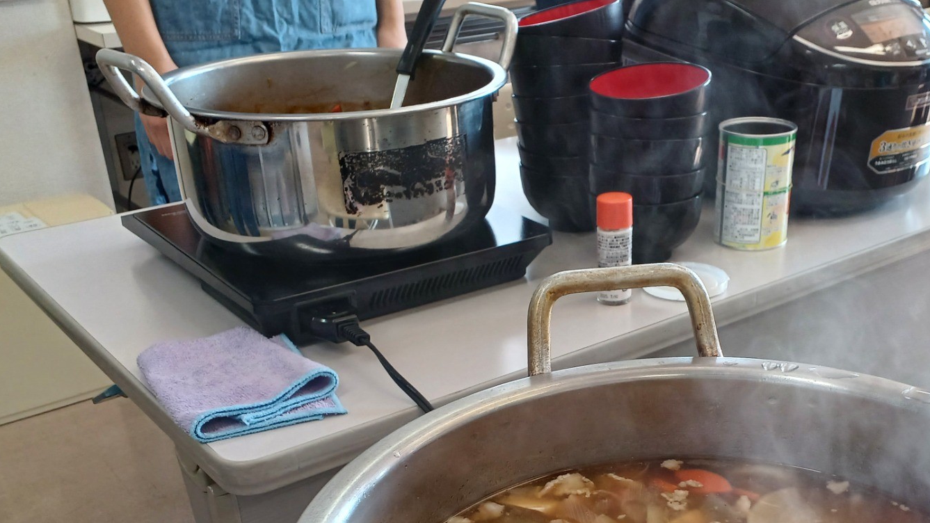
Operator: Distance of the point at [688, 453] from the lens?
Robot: It's 36.1 inches away.
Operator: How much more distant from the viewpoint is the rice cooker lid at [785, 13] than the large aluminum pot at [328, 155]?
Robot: By about 7.8 inches.
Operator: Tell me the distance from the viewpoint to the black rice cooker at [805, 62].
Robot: About 46.1 inches from the camera.
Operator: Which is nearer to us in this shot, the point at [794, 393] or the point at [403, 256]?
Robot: The point at [794, 393], by the look of it.
